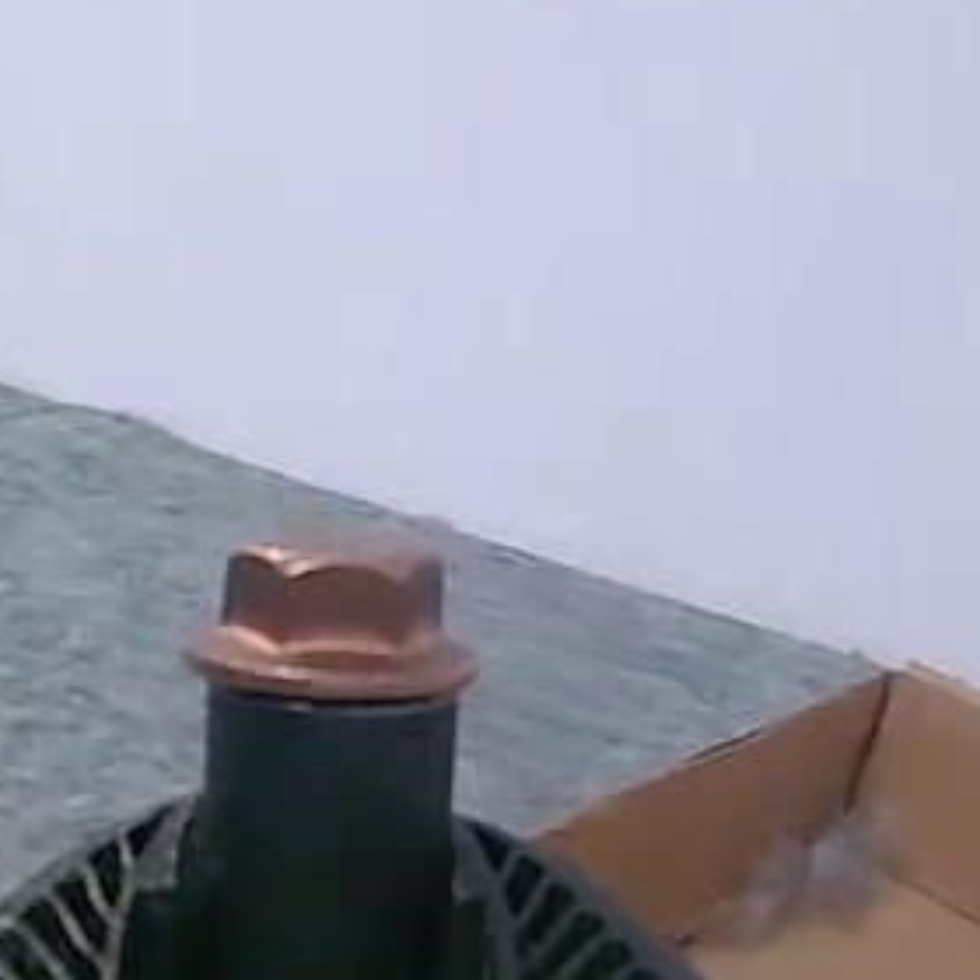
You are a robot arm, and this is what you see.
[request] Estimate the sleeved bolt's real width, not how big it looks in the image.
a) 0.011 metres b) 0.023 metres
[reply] a)
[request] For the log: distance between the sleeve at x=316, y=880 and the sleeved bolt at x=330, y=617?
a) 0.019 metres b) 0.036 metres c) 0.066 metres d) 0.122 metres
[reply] a)
